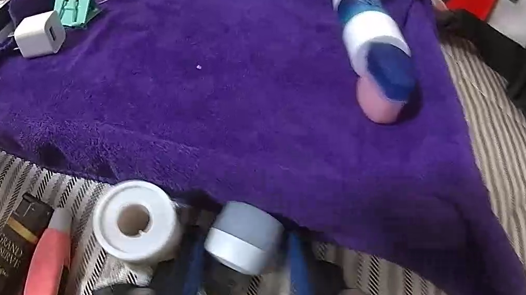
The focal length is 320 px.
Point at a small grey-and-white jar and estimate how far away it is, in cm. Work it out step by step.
Pixel: (243, 235)
Endpoints: (213, 223), (276, 254)
Size in pixels = sqrt((276 - 213)**2 + (254 - 223)**2) = 70 px
Actual size ~ 2.5 cm
Distance = focal length * actual size / size in pixels = 320 * 2.5 / 70 = 11.4 cm
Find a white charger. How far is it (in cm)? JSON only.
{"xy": [39, 36], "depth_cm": 17.6}
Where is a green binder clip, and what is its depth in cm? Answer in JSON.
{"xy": [77, 9], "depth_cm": 20.6}
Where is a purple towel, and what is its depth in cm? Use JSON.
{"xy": [215, 92], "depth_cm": 17.1}
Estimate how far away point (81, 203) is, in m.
0.132
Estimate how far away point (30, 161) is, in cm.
13.9
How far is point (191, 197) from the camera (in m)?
0.115
